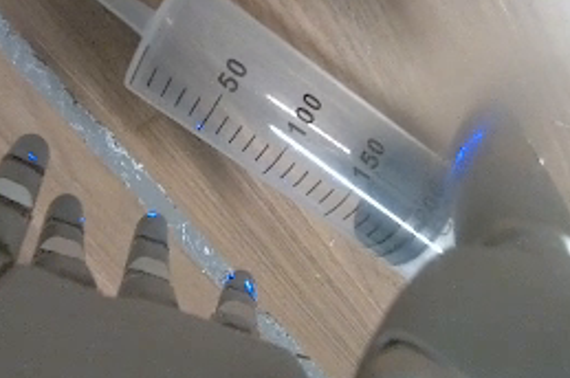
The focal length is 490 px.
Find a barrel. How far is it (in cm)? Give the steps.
Location: (291, 137)
Opposite edges: (225, 153), (298, 54)
Size in pixels = √((298 - 225)² + (153 - 54)²) = 123 px
Physical size ≈ 4.4 cm
Depth = focal length × physical size / size in pixels = 490 × 4.4 / 123 = 17.5 cm
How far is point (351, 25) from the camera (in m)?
0.196
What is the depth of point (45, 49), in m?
0.239
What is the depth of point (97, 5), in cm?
21.7
